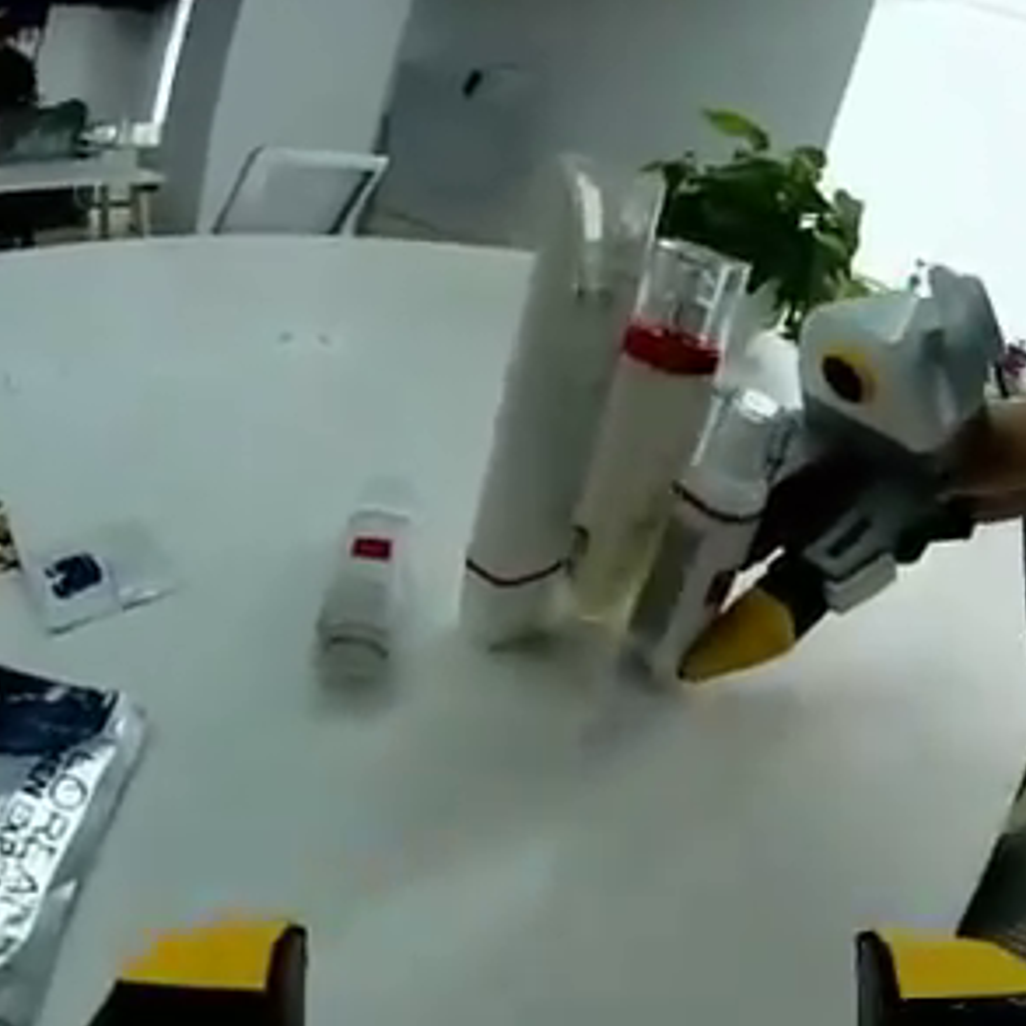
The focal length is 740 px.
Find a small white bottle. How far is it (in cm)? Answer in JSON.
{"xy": [723, 484], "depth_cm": 25.9}
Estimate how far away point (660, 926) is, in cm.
20.9
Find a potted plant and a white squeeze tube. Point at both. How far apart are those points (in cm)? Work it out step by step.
Potted plant: pixel (754, 204), depth ≈ 85.4 cm
White squeeze tube: pixel (597, 222), depth ≈ 21.4 cm
Offset in the image plane ≈ 45.9 cm
Depth offset = 85.4 − 21.4 = 64.0 cm
Straight-line distance = √(offset in the image plane² + depth offset²) = √(45.9² + 64.0²) = 78.8 cm
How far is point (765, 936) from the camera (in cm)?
21.3
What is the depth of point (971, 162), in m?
1.849
